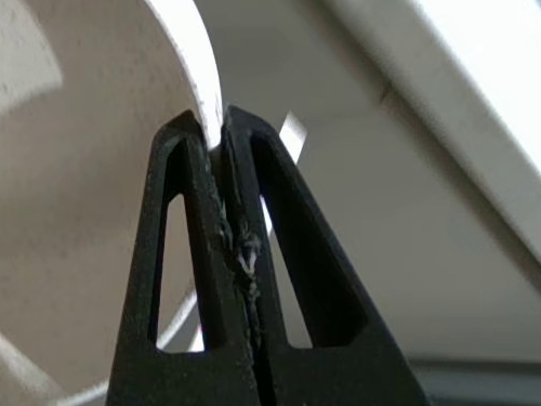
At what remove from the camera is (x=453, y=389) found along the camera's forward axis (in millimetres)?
793

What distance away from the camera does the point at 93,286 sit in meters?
0.17

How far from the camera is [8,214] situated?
0.18 m

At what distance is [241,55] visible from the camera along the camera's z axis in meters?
0.44

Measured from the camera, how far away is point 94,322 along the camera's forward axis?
0.547 ft
